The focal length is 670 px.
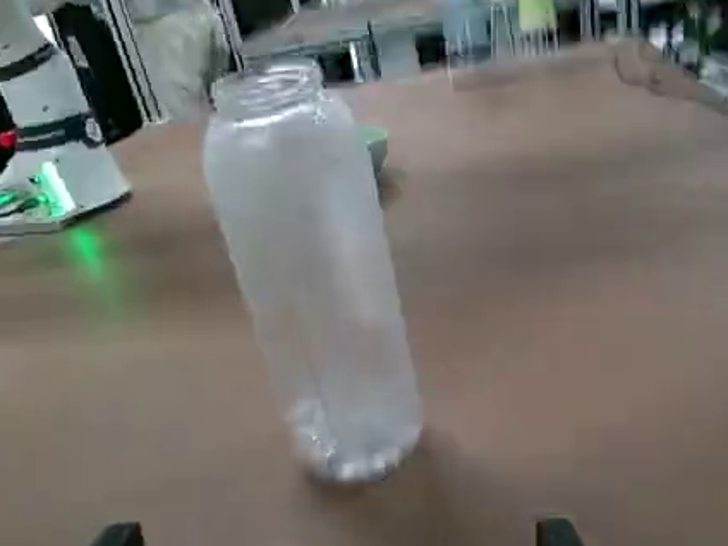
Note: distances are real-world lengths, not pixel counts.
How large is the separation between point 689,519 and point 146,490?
0.334 metres

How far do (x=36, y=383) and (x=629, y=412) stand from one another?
507mm

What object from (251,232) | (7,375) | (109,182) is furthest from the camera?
(109,182)

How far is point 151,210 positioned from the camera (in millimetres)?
1035

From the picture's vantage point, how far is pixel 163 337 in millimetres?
638

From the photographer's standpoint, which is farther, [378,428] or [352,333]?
[378,428]

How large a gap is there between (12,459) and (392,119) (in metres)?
0.899

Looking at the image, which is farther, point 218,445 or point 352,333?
point 218,445

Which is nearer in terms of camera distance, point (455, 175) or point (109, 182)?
point (455, 175)

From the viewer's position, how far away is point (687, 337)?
468 mm

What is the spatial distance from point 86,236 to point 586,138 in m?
0.730

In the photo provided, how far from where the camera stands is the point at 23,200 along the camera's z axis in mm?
1005

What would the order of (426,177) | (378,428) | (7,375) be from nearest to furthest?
(378,428) → (7,375) → (426,177)

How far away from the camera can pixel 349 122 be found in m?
0.353

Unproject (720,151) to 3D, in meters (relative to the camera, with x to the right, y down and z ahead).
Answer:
(0.416, -0.142, 0.764)

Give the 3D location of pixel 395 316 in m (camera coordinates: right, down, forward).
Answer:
(0.020, 0.027, 0.404)

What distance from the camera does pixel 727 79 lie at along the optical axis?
1016 mm

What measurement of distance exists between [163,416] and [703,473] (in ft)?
1.245

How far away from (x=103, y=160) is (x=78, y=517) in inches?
28.97

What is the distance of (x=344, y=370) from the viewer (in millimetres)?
379

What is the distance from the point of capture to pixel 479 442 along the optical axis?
1.372 feet

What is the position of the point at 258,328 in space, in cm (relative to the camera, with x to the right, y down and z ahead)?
(-5.9, 3.1, 37.3)

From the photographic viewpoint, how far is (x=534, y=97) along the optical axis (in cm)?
117.3
